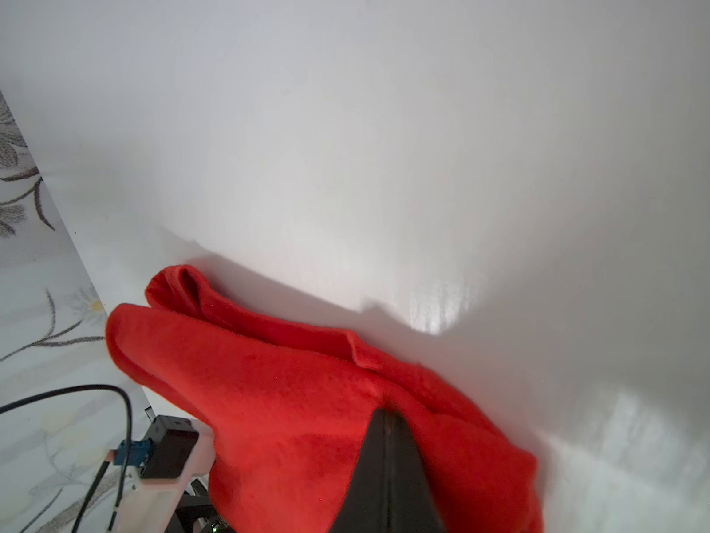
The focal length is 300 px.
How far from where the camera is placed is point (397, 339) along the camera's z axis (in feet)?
0.319

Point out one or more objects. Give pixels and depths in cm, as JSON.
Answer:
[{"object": "cloth", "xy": [275, 392], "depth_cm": 12.1}]

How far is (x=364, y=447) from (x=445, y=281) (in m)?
0.046

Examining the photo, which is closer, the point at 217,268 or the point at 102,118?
the point at 217,268

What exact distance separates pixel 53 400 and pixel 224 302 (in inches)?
26.68

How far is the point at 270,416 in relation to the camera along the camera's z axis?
127 mm

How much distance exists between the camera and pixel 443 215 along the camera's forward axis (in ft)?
0.233

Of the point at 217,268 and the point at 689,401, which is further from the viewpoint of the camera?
the point at 217,268

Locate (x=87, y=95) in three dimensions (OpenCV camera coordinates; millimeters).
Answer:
(-163, -98, 197)

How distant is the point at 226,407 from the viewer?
136 mm

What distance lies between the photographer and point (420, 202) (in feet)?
0.242

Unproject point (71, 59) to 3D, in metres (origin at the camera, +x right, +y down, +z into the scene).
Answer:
(-0.169, -0.116, 0.193)

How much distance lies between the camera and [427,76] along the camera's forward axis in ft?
0.204

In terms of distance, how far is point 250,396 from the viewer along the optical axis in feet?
0.419

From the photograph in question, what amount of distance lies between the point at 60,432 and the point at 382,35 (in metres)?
0.840

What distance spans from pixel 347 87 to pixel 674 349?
0.087 m

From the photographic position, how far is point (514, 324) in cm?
7.0

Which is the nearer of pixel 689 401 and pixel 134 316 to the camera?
pixel 689 401
